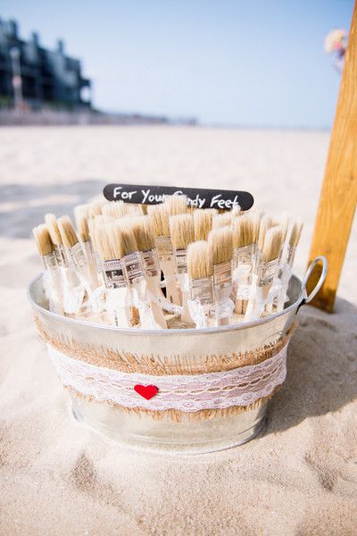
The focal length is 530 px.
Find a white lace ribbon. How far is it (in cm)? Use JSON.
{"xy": [174, 384], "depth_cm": 73.3}
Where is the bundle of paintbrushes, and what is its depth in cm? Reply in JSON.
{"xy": [167, 264], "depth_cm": 82.2}
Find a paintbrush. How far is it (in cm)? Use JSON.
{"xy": [150, 265], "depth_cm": 75.3}
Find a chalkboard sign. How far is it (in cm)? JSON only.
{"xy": [192, 195], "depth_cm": 86.7}
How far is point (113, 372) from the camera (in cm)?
74.3
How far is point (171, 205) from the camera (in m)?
0.820
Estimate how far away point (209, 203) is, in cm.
86.7
